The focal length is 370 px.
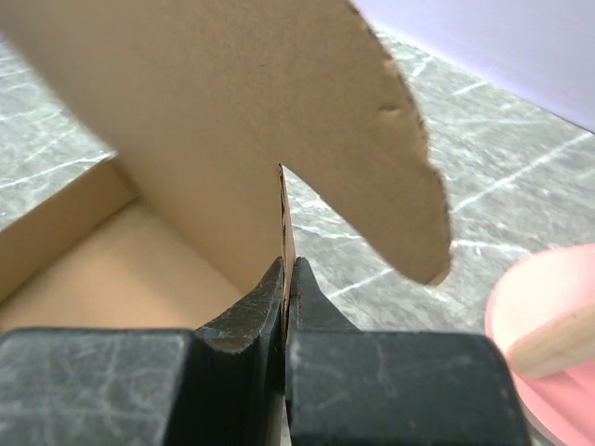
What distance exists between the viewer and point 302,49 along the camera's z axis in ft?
0.248

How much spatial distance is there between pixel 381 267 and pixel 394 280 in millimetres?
18

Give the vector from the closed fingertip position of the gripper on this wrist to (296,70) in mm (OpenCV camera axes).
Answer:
(3, -52, -68)

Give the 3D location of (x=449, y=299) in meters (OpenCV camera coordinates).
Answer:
(0.138, 0.075, 0.347)

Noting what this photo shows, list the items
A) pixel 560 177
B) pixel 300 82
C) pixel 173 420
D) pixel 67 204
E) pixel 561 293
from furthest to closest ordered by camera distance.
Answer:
pixel 560 177
pixel 67 204
pixel 561 293
pixel 300 82
pixel 173 420

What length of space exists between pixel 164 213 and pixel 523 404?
0.357 metres

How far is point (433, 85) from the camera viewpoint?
52.0cm

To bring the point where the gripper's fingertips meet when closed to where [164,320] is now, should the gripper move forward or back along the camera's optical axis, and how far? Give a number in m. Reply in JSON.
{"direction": "forward", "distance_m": 0.178}

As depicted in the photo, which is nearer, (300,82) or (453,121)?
(300,82)

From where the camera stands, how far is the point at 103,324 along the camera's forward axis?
0.327 meters

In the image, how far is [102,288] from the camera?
0.347m

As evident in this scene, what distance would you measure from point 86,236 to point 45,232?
39mm

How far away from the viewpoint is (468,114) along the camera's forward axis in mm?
486

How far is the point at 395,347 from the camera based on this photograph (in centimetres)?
3.3

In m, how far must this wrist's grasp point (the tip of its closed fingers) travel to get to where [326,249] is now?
0.231

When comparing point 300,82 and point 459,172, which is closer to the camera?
point 300,82

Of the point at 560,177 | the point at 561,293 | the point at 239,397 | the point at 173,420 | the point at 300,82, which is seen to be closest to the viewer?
the point at 173,420

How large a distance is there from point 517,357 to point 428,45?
47.9 cm

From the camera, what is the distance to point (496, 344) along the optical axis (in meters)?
0.296

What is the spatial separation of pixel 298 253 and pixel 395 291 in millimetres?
103

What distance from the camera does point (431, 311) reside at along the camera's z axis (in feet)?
1.117

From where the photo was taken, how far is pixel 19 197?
1.385 ft

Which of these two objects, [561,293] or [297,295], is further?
[561,293]

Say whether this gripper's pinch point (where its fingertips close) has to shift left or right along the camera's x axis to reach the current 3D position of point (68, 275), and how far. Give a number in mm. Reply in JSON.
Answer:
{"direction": "left", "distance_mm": 226}

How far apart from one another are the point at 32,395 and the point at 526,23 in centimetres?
59.1

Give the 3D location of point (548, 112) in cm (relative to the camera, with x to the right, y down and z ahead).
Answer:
(32.9, -14.6, 48.7)

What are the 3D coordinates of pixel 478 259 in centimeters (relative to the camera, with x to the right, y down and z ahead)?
(17.6, 3.9, 36.9)
